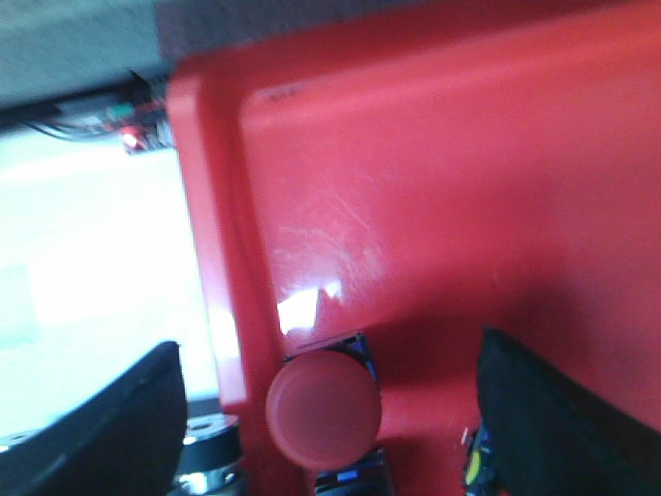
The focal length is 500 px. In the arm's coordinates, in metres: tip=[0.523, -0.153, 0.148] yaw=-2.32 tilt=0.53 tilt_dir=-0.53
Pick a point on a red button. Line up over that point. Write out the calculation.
Red button: at (324, 400)
Going straight down, the gripper lands at: (356, 355)
Offset right in the picture ≈ -0.010 m
Offset up in the picture ≈ -0.014 m
Picture right, in the arm's axes = (cos(yaw), sin(yaw)) = (cos(-2.32), sin(-2.32)) = (-0.681, -0.732)
Picture up, in the arm's axes = (-sin(yaw), cos(yaw)) = (0.732, -0.681)
Move = offset right * picture right + offset up * picture up = -0.010 * (-0.681, -0.732) + (-0.014) * (0.732, -0.681) = (-0.003, 0.017) m
New position = tip + move = (0.523, -0.153) + (-0.003, 0.017) = (0.520, -0.136) m
Length of the move = sqrt((-0.003)^2 + 0.017^2) = 0.017 m
Lined up before the move (within 0.02 m)? 0.017 < 0.02, so yes
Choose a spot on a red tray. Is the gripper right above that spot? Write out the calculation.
Red tray: at (418, 176)
Going straight down, the gripper lands at: (356, 355)
Offset right in the picture ≈ 0.028 m
Offset up in the picture ≈ 0.078 m
Picture right, in the arm's axes = (cos(yaw), sin(yaw)) = (cos(-2.32), sin(-2.32)) = (-0.681, -0.732)
Picture up, in the arm's axes = (-sin(yaw), cos(yaw)) = (0.732, -0.681)
Move = offset right * picture right + offset up * picture up = 0.028 * (-0.681, -0.732) + 0.078 * (0.732, -0.681) = (0.038, -0.074) m
New position = tip + move = (0.523, -0.153) + (0.038, -0.074) = (0.561, -0.227) m
Length of the move = sqrt(0.038^2 + (-0.074)^2) = 0.083 m
Lined up (within 0.02 m)? 0.083 >= 0.02, so no
